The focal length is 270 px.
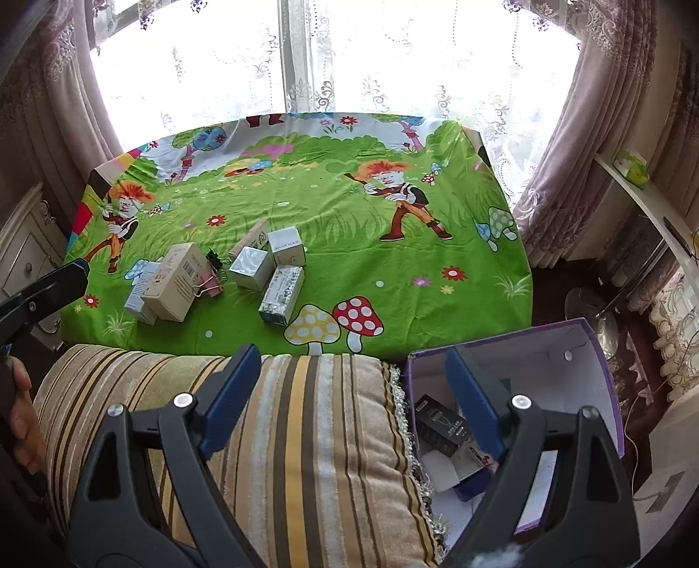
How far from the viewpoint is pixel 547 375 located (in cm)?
35.0

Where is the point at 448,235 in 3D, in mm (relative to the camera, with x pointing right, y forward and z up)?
(152, 410, 57)

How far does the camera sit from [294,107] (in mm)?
657

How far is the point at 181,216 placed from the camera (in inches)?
17.36

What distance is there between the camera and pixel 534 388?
33.9cm

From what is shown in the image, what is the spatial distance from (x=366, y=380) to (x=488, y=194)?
0.352m

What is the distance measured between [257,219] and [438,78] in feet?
2.127

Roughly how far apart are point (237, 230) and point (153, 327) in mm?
210

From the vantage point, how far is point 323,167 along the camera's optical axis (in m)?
0.543

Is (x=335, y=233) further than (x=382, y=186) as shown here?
No

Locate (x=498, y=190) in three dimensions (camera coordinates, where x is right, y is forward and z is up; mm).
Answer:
(241, 389, 136)

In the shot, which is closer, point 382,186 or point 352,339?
point 352,339

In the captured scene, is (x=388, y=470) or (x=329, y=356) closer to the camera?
(x=388, y=470)

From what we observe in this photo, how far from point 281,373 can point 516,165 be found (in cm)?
109.4

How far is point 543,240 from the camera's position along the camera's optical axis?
923 mm

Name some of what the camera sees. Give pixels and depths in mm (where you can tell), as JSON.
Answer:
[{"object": "green-white carton", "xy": [282, 295], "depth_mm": 304}, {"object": "purple box", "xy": [581, 363]}, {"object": "striped cushion", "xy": [284, 437], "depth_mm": 155}, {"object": "table", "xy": [393, 271], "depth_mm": 361}, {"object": "white cabinet", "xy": [22, 245]}, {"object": "tall beige box", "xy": [174, 282], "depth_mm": 278}]

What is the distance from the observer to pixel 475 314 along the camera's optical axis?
1.037ft

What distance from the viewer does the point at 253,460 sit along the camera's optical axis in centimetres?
13.5
